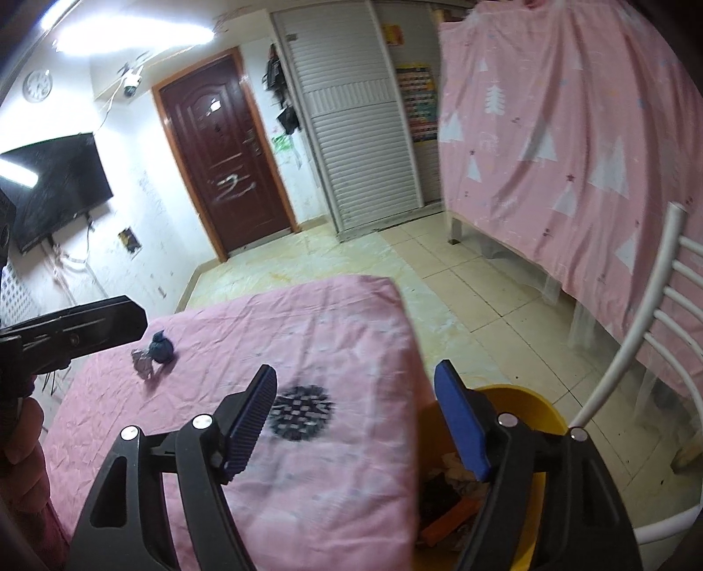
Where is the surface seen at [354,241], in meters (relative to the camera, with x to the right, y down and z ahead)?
(0.012, -0.469, 2.123)

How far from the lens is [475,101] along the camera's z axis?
994 millimetres

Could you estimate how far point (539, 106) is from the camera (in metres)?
0.68

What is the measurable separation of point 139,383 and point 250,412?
286 mm

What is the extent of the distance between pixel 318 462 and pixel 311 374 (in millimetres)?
75

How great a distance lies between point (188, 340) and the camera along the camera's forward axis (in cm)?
28.8

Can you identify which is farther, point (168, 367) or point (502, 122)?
point (502, 122)

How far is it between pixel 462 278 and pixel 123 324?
1.55m

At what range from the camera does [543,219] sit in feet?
2.97

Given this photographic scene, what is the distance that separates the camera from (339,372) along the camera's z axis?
8.02 inches

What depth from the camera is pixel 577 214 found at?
0.73 meters

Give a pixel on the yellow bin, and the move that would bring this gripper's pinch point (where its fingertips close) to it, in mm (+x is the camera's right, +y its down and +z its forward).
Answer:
(527, 399), offset (199, 78, 119)

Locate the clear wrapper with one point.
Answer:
(143, 363)

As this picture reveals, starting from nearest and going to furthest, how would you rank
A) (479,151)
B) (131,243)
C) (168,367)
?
(168,367) → (479,151) → (131,243)

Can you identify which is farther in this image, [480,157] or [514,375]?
[480,157]

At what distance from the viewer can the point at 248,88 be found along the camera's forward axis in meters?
1.70

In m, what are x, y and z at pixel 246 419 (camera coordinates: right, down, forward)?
(-0.037, 0.041, 0.082)

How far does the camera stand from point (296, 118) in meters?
1.56

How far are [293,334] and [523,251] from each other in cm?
120.7
